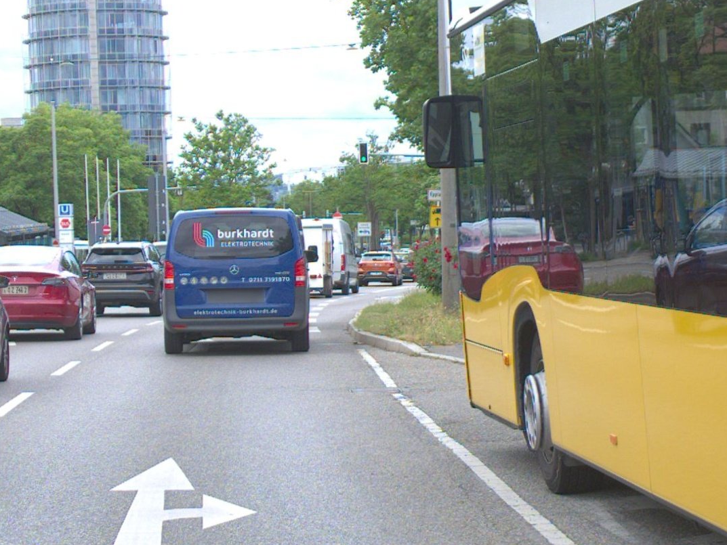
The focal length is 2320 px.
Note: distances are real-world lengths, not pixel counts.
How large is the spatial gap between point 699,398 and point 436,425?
8.82 m

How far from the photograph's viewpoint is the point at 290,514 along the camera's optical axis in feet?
41.4

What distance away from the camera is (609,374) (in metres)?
11.4

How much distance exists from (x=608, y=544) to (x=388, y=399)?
1008 cm

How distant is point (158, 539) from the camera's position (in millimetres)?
11673

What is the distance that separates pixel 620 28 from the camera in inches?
418

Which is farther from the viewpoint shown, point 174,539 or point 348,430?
point 348,430

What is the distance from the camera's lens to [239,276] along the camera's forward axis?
29.0 meters

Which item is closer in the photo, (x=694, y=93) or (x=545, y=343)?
(x=545, y=343)

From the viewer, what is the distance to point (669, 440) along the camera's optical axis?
1024 cm

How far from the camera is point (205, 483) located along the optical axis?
14.2 m

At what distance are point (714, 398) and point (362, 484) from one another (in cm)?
517

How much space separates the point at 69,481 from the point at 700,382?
577cm

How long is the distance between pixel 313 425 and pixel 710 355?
9288 millimetres

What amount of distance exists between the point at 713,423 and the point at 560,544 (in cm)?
215

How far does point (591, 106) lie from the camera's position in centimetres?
1394

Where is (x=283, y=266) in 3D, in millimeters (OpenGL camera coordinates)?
(-998, 79, -29014)

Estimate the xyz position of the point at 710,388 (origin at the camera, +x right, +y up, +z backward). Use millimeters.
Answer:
(1390, -464, -9386)

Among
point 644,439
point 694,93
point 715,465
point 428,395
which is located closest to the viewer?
point 715,465

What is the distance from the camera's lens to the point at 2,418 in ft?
61.9

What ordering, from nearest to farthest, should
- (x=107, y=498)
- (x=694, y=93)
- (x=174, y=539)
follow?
(x=174, y=539) < (x=107, y=498) < (x=694, y=93)

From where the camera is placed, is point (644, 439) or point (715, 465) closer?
point (715, 465)

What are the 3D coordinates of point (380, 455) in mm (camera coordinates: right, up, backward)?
(116, -1237, -15848)
